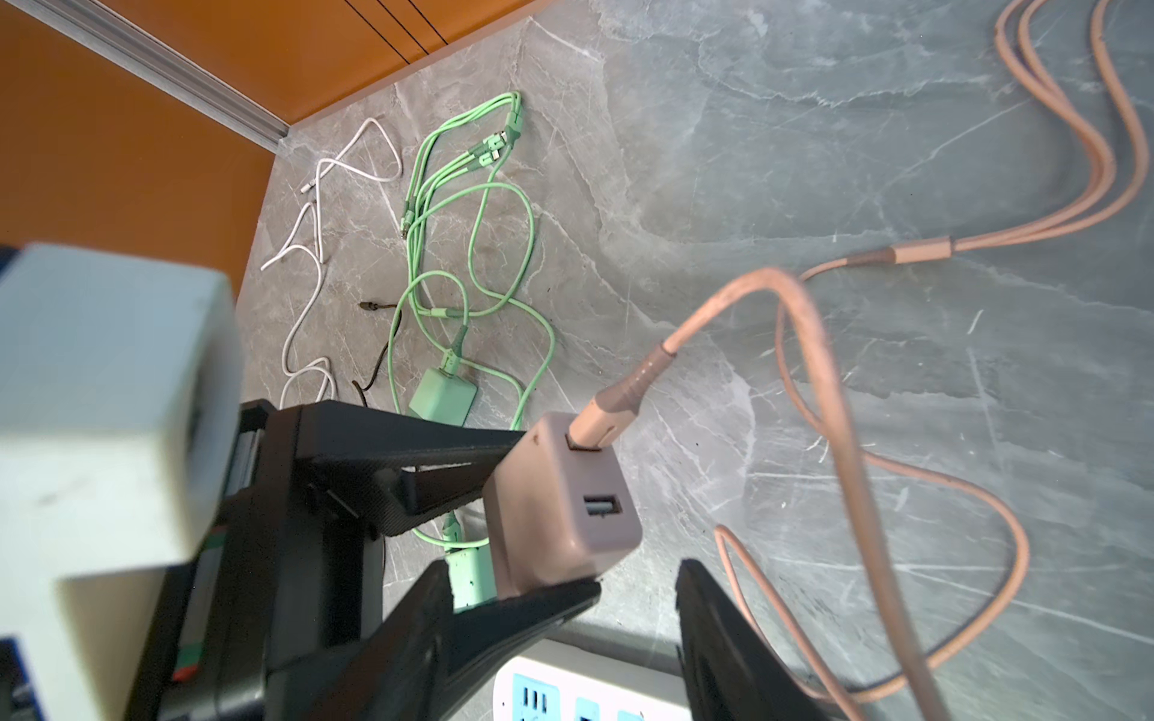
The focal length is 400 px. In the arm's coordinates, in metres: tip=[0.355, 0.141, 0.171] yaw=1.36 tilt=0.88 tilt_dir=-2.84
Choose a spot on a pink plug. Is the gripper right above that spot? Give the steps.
Pink plug: pixel (562, 507)
Going straight down, the gripper lands at: (581, 576)
Gap right in the image: about -0.003 m
Gap up in the image: about 0.016 m
Image right, in the arm's axes = (cos(yaw), sin(yaw)) = (cos(1.36), sin(1.36)) = (0.209, 0.978)
Image up, in the arm's axes = (-sin(yaw), cos(yaw)) = (-0.978, 0.209)
Move = gap right * image right + gap up * image up = -0.003 * (0.209, 0.978) + 0.016 * (-0.978, 0.209) = (-0.016, 0.000) m
New position = tip + move = (0.355, 0.141) + (-0.016, 0.000) = (0.339, 0.141) m
Distance to move = sqrt((-0.016)^2 + 0.000^2) = 0.016 m
Lined up (within 0.02 m)? 0.016 < 0.02, so yes
